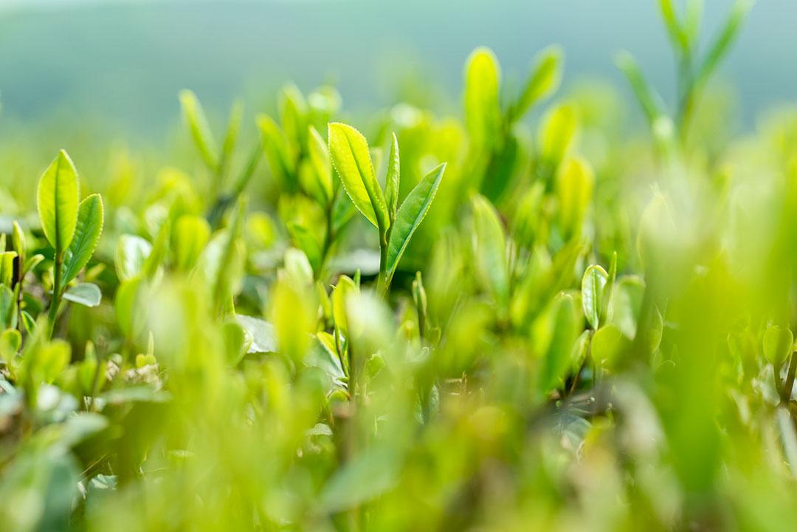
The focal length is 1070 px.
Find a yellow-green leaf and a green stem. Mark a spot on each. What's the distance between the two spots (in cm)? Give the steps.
Yellow-green leaf: at (412, 216), depth ≈ 27.1 cm
Green stem: at (55, 292), depth ≈ 27.9 cm
Difference across the image ≈ 9.5 cm
Depth difference = 27.9 - 27.1 = 0.8 cm
Distance = √(difference across the image² + depth difference²) = √(9.5² + 0.8²) = 9.5 cm
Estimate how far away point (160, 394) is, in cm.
24.9
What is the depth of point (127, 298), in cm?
27.9
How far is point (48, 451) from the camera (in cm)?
22.1
